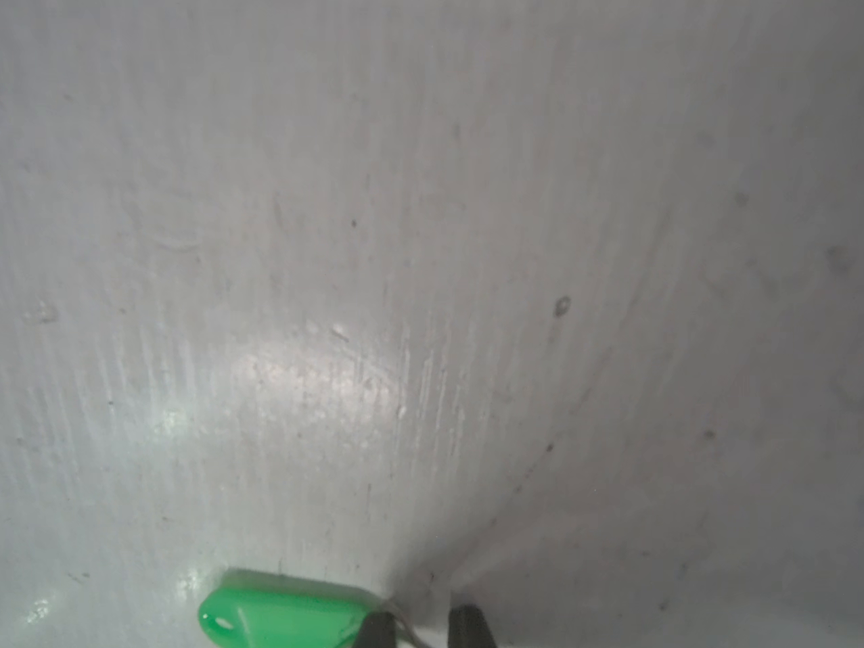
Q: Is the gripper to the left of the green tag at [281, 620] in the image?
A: no
